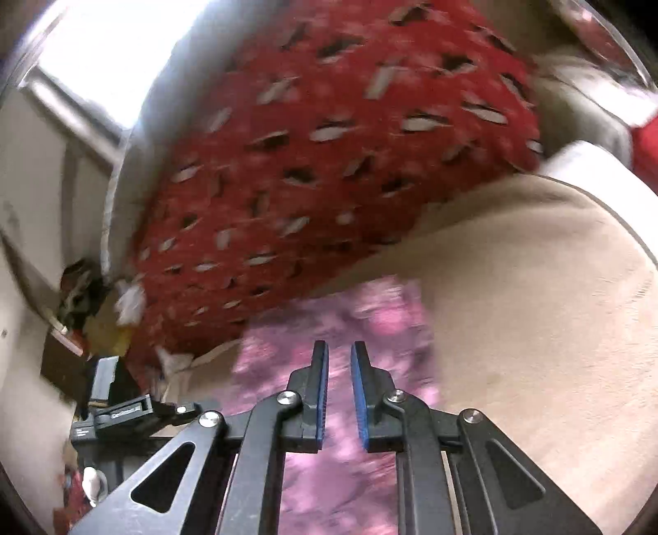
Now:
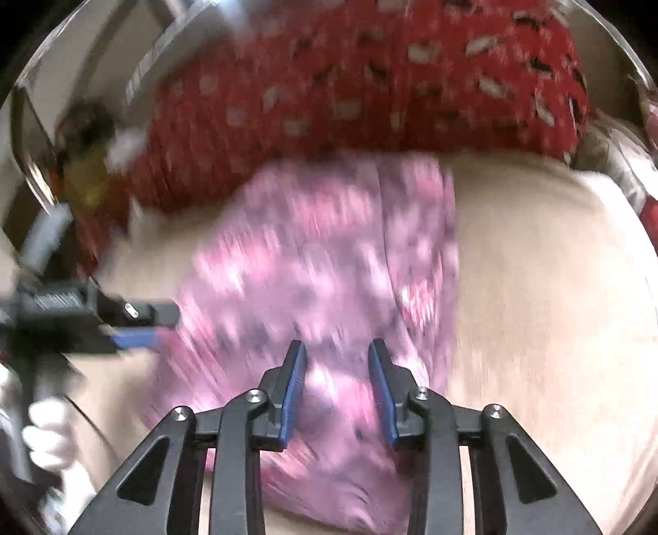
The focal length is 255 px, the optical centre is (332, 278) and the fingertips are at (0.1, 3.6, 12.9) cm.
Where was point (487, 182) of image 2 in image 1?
[452, 266]
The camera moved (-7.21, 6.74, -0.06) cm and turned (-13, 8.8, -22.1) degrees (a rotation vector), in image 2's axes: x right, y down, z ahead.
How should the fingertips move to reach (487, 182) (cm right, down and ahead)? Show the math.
Same point in image 1: (452, 266)
Lens distortion: too large to triangulate
Estimated depth: about 19.7 cm
Right of the camera: about 14.7 cm
Down from the camera: about -9.2 cm
Offset = (right, down, depth) - fingertips = (14.7, -9.2, 19.7) - (0.1, 3.6, 12.9) = (14.6, -12.8, 6.8) cm
Between the fingers? no
